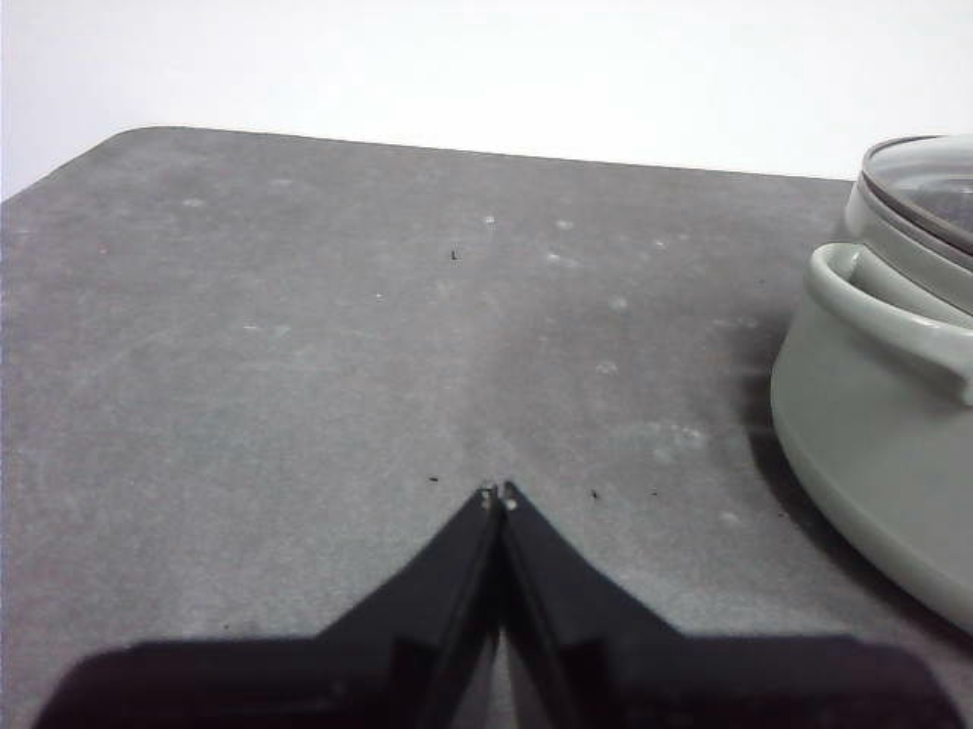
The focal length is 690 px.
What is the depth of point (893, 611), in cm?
27.0
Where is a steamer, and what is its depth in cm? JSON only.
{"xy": [890, 395], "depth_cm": 23.8}
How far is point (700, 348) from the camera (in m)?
0.43
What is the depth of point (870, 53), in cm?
70.9
